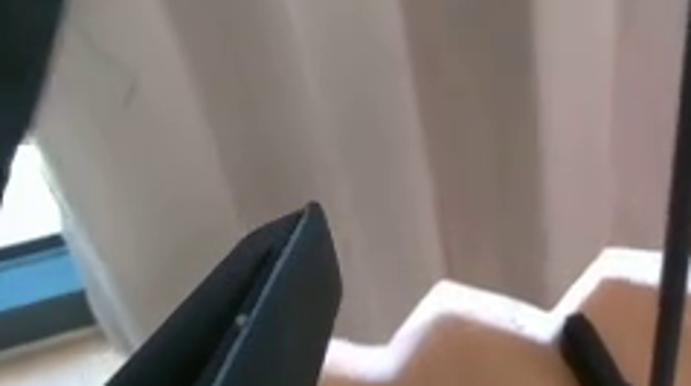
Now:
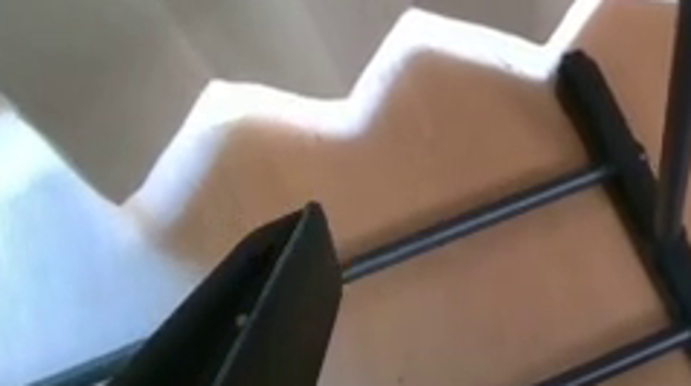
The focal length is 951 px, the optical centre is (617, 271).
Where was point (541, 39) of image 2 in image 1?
[548, 305]
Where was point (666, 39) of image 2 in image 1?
[649, 309]
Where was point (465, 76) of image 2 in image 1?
[484, 338]
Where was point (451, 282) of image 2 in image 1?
out of view
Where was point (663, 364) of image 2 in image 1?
out of view
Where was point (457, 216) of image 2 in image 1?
out of view
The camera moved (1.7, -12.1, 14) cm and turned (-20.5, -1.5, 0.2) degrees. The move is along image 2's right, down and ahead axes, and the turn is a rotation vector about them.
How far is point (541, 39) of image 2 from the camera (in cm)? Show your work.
In image 1: (548, 305)
Lens distortion: small
Without the rotation = (548, 305) rotated by (20.5, 1.5, -0.2) degrees = (570, -46)
Disparity in y = -46 - 39 = -85 px
Pixels from centre = -46 - 271 = -317 px
Depth = (focal length * move down - pixels from centre * move ahead) / disparity = (951 * (-12.1) - (-317) * 14) / (-85) = (-11507.1 - (-4438)) / (-85) = -7069.1 / (-85) = 83.2 cm
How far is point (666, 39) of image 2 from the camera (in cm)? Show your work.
In image 1: (649, 309)
Lens distortion: small
Without the rotation = (649, 309) rotated by (20.5, 1.5, -0.2) degrees = (676, -42)
Disparity in y = -42 - 39 = -81 px
Pixels from centre = -42 - 271 = -313 px
Depth = (focal length * move down - pixels from centre * move ahead) / disparity = (951 * (-12.1) - (-313) * 14) / (-81) = (-11507.1 - (-4382)) / (-81) = -7125.1 / (-81) = 88.0 cm
